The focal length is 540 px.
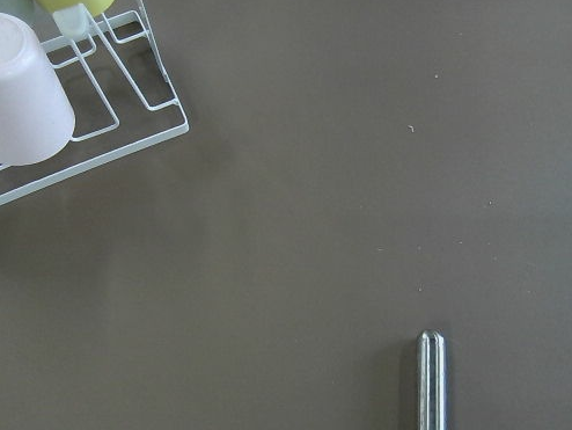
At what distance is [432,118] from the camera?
1.709 ft

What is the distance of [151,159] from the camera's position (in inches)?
19.50

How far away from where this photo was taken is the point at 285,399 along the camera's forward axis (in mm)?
436

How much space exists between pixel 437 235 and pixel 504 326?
0.319 ft

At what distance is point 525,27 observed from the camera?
1.830ft

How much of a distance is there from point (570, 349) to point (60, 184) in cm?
47.0

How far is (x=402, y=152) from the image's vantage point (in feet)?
1.669

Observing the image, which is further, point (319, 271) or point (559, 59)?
point (559, 59)

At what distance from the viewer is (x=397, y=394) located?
0.441 metres

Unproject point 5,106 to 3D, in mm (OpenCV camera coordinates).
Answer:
(-181, -70, 354)

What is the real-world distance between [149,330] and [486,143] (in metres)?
0.354

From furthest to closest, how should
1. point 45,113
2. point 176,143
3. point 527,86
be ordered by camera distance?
point 527,86 > point 176,143 > point 45,113

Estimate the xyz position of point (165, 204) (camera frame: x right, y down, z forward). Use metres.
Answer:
(-0.108, -0.009, 0.483)

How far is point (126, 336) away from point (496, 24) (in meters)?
0.469

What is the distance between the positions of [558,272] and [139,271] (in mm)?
372

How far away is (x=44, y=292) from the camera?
45.4cm

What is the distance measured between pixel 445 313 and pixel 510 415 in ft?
0.321

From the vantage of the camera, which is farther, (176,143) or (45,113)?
(176,143)

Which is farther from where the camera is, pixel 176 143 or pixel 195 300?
pixel 176 143

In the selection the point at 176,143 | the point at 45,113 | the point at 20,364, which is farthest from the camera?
the point at 176,143

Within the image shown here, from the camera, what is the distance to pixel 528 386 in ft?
1.469

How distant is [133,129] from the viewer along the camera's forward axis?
502 millimetres

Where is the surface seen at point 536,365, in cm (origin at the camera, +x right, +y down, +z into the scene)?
(21.5, 12.9, 45.4)
